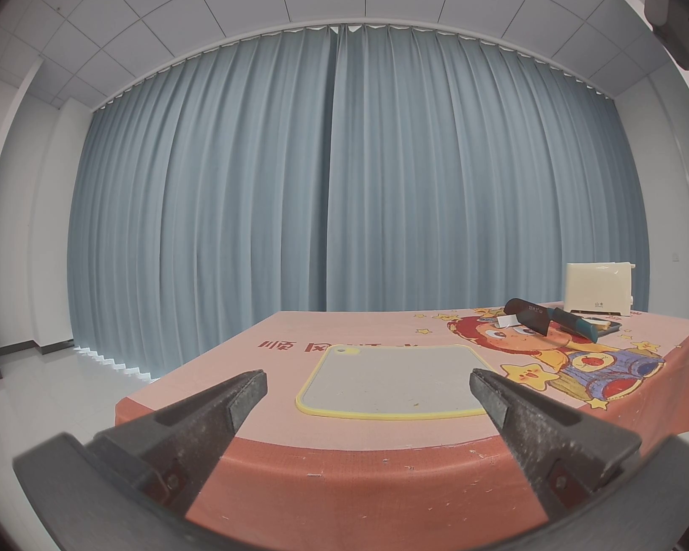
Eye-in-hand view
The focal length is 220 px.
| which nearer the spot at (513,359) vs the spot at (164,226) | spot at (513,359) |
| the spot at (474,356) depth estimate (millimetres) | 311 |
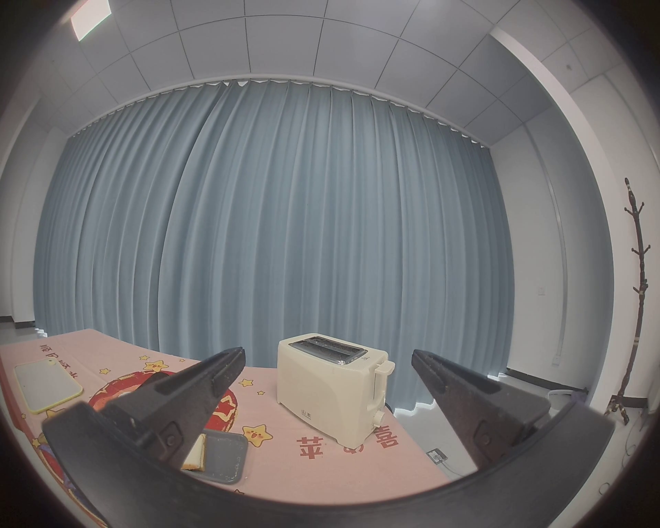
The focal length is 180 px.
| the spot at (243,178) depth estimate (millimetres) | 1042 |
